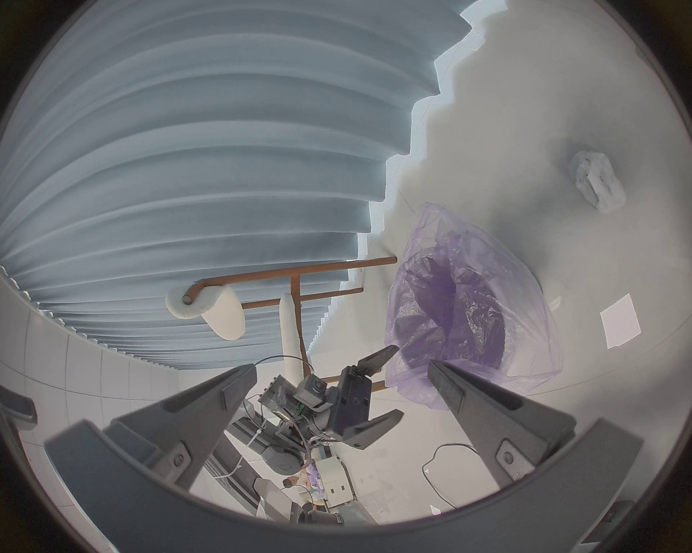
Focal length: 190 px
Input: does the camera sit more than 9 centimetres from pixel [295, 408]
True or false?
Output: true
Input: does the camera sit more than 95 centimetres from pixel [223, 183]
True or false?
Output: false
Input: does the camera sit more than 7 centimetres from pixel [486, 291]
True or false?
Output: true
Input: does the camera sit more than 11 centimetres from pixel [446, 383]
True or false?
Output: false
Input: does the camera sit more than 30 centimetres from pixel [426, 120]
True or false?
Output: true
Input: does the camera sit more than 100 centimetres from pixel [253, 241]
True or false?
Output: false
Input: What's the depth of pixel [339, 176] in this frame? Give it in cm. A rough figure will do.
Output: 59 centimetres
Input: From pixel [446, 383], how far is pixel [253, 241]? Give it in cm. A rough figure will do.
Output: 87 centimetres
